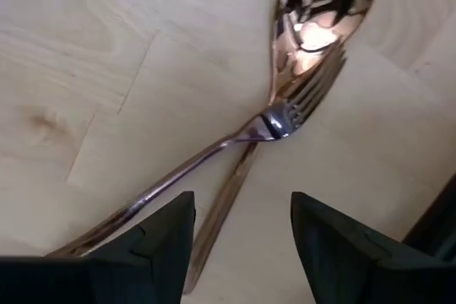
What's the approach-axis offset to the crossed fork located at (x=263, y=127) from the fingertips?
About 4.5 cm
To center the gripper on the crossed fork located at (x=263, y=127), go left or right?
Right
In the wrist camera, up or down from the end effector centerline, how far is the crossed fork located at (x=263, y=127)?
Up: 1.7 cm
